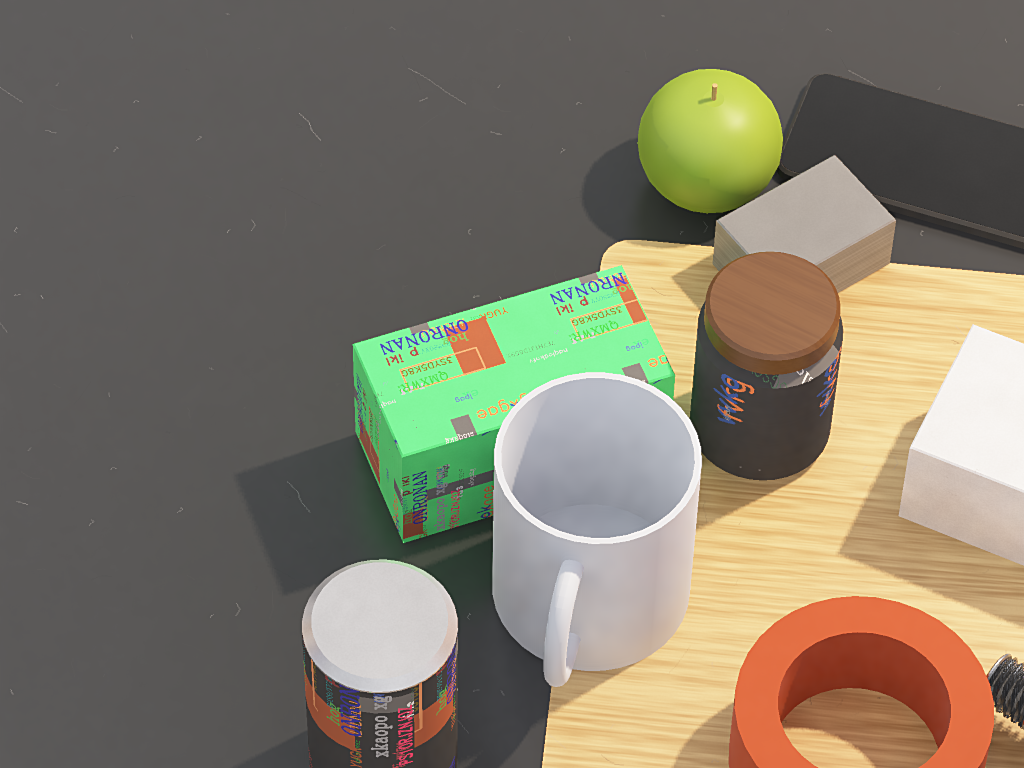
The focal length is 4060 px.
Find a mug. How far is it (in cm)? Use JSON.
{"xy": [594, 487], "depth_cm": 188.2}
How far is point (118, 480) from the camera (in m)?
1.905
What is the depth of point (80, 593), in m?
1.868
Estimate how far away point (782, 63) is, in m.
2.056
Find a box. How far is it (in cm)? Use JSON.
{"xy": [475, 380], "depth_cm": 185.0}
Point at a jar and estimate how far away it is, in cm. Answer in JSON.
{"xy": [766, 366], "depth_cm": 183.0}
